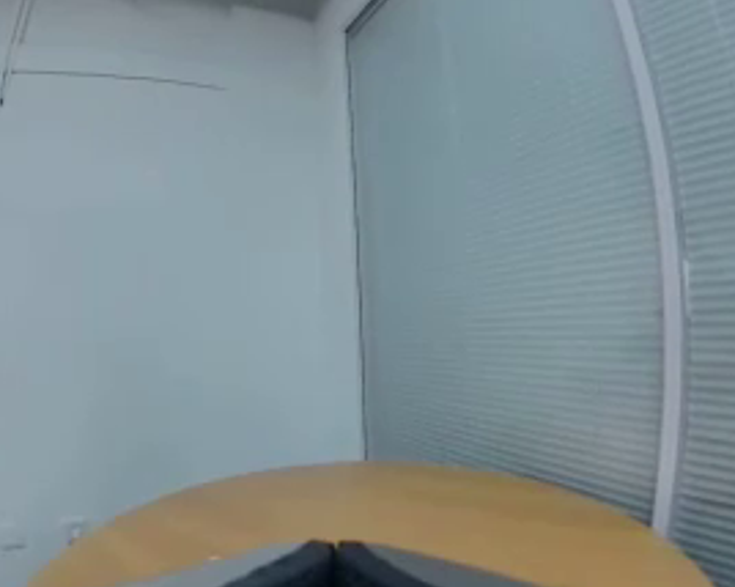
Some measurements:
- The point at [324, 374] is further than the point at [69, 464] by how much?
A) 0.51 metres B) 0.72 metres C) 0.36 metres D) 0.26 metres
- A
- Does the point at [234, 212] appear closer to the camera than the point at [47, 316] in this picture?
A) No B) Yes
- A
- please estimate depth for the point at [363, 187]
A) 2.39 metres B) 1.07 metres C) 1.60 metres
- C
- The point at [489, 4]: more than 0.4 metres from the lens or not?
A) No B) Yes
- B
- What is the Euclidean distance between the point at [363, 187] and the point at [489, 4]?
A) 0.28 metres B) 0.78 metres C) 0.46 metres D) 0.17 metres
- B
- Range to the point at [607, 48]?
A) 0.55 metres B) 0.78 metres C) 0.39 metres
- B
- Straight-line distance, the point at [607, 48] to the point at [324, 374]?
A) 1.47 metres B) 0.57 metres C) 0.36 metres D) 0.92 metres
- A
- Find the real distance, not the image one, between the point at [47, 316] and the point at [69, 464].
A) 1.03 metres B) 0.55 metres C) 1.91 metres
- B
